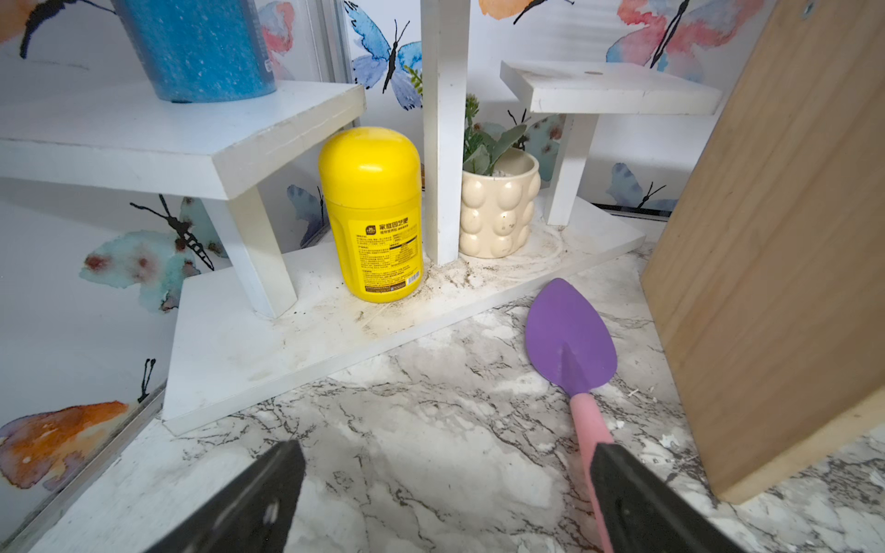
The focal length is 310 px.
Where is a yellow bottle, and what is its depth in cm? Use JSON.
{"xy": [370, 164], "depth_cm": 20.1}
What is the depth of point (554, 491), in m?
0.180
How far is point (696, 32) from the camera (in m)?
0.349
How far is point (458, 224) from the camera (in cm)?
29.3
